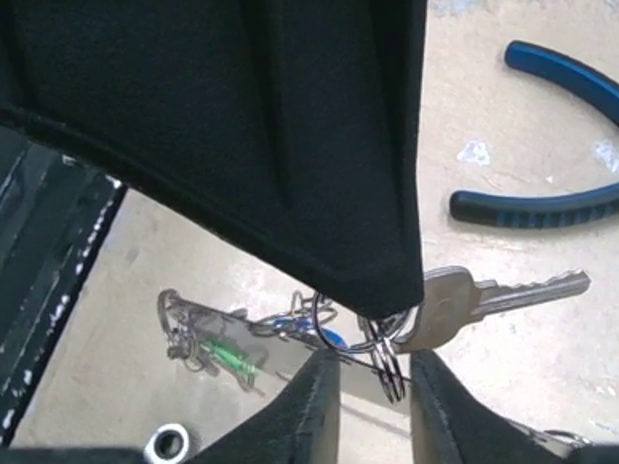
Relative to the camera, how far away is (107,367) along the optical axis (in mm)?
347

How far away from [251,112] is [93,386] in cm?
27.0

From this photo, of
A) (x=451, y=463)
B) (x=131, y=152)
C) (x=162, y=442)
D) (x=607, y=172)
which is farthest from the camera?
(x=607, y=172)

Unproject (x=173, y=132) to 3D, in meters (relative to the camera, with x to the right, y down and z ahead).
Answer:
(-0.020, -0.015, 0.104)

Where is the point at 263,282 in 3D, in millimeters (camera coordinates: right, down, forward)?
(-22, 25, 353)

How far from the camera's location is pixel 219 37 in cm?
10.1

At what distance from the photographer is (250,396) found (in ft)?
1.083

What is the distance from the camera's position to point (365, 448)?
1.012 feet

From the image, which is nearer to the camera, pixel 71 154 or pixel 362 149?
pixel 71 154

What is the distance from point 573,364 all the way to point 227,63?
0.849ft

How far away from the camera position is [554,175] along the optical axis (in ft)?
1.155

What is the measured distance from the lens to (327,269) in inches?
4.90

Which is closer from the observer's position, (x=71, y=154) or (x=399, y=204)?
(x=71, y=154)

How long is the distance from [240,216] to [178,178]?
12mm

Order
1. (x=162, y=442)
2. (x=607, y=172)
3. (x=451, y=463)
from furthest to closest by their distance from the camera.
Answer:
(x=607, y=172), (x=162, y=442), (x=451, y=463)

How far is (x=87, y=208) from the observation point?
1.271 feet

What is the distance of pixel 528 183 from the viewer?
13.88 inches

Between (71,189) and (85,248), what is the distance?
0.038 m

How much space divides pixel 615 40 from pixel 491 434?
1.173 feet

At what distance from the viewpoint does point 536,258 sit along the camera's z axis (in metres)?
0.334

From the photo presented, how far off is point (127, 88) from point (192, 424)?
25.4 cm

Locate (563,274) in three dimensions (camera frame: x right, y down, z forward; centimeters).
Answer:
(12.3, 2.1, 32.5)
